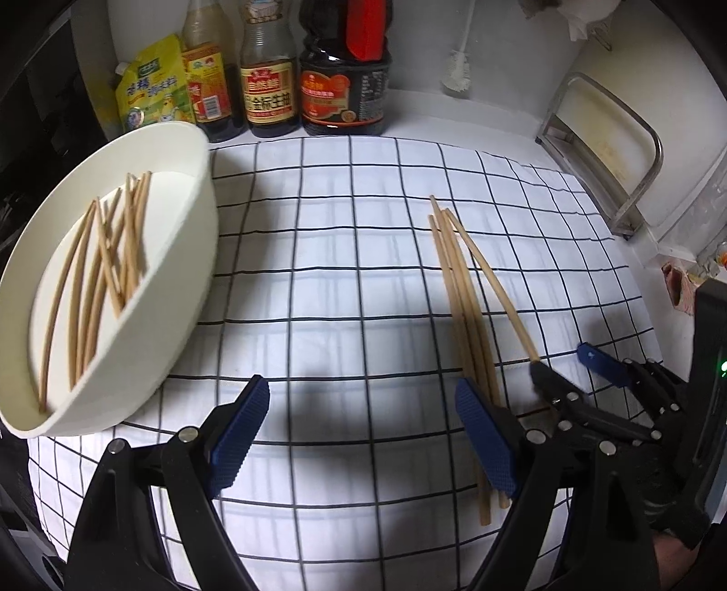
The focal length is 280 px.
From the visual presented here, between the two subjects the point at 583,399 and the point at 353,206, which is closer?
the point at 583,399

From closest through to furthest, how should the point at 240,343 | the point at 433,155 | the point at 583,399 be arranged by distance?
1. the point at 583,399
2. the point at 240,343
3. the point at 433,155

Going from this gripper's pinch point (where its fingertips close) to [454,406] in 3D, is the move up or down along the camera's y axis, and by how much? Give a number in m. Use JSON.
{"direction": "down", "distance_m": 0.028}

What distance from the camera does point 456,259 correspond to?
0.207 m

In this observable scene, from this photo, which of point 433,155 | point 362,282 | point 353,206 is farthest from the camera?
point 433,155

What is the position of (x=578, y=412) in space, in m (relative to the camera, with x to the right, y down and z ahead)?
(0.117, 0.058, 0.109)

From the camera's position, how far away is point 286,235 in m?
0.208

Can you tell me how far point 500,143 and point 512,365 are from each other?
1.084 feet

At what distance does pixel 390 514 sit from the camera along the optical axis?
0.413 ft

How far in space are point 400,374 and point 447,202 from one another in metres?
0.166

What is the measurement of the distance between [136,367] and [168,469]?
80 mm

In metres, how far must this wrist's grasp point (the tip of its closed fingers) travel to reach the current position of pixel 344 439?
0.046

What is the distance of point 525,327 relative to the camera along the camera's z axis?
18.7cm

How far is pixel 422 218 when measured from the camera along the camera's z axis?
22.5 cm

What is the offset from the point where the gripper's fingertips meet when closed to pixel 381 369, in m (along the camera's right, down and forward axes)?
(0.012, 0.005, 0.036)

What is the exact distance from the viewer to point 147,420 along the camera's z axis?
0.440 feet

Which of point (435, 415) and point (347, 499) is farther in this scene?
point (435, 415)

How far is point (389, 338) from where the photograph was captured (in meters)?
0.176

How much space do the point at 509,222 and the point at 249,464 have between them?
0.289 metres

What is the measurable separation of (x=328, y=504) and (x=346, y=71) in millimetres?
345

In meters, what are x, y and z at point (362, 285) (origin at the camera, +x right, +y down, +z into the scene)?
(0.000, -0.014, 0.192)

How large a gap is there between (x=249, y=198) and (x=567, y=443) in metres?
0.291

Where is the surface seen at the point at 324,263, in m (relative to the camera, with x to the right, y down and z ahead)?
(-0.027, -0.030, 0.198)

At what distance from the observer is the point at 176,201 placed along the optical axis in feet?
0.627

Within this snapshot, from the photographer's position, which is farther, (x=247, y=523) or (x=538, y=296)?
(x=538, y=296)

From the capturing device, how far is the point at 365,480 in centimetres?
13.5

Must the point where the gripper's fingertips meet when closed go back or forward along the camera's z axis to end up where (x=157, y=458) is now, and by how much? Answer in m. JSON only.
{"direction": "back", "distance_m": 0.071}
